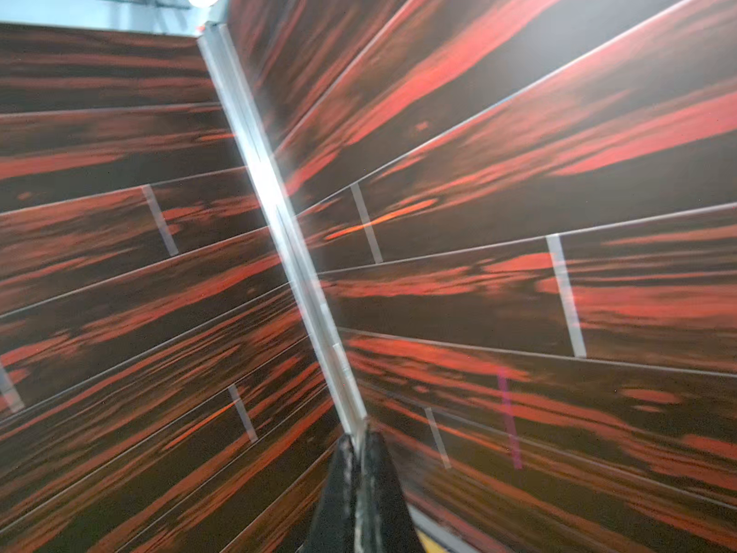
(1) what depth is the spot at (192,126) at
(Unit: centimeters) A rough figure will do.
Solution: 54 cm
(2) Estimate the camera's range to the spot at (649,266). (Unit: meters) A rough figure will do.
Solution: 0.24 m
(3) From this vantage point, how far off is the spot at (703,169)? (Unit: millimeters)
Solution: 207 mm
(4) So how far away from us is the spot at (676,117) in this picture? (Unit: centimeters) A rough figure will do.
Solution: 21 cm
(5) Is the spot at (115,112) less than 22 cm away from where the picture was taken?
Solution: nope
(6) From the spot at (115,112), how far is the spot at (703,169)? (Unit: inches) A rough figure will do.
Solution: 27 in
